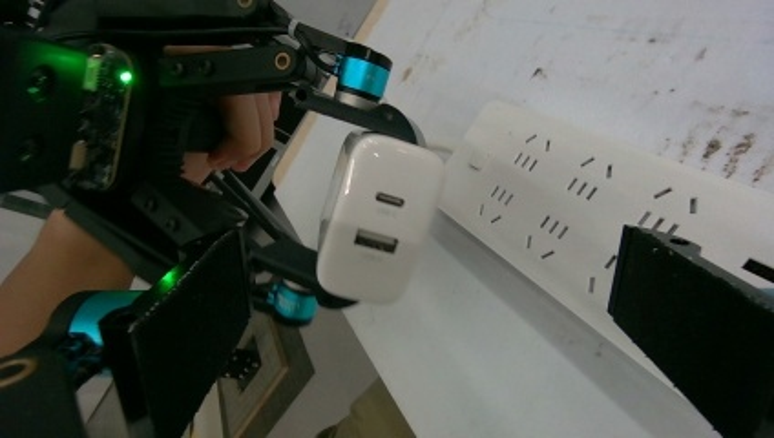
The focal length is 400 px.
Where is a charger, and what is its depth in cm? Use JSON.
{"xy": [378, 219], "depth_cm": 11.1}
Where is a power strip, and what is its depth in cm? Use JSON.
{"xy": [566, 205], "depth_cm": 21.6}
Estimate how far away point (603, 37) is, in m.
0.27
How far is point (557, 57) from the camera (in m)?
0.29
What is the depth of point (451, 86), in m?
0.37
